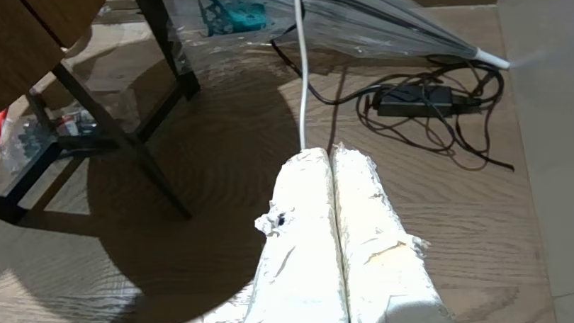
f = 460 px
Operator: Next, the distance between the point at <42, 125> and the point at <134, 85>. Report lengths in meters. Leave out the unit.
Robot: 0.163
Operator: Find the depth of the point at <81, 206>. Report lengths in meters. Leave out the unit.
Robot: 0.711
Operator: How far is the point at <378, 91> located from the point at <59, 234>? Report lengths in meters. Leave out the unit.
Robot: 0.554
